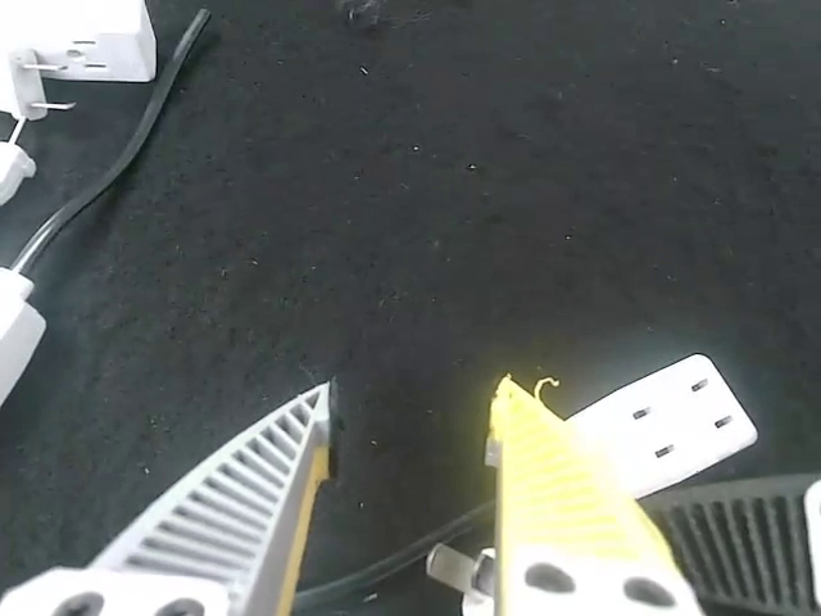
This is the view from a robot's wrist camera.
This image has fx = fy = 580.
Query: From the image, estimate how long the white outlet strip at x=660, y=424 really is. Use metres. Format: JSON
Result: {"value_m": 0.042}
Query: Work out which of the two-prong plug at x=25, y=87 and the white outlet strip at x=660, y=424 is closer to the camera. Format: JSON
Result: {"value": "white outlet strip"}
